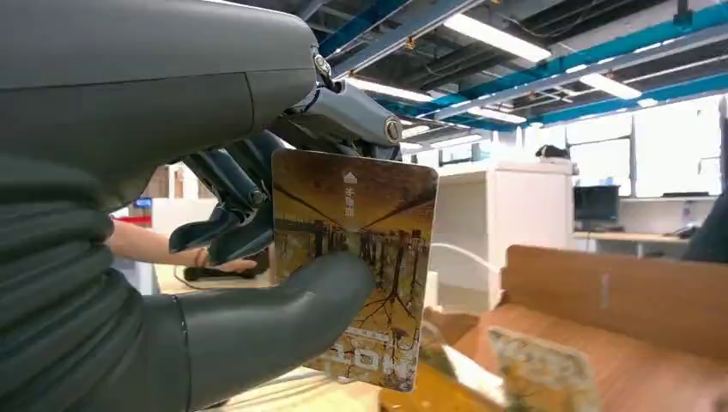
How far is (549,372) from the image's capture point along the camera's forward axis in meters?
0.17

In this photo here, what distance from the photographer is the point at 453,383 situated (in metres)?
0.24

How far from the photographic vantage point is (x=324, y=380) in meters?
0.39

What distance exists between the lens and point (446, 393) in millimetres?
245

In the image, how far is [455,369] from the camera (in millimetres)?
238
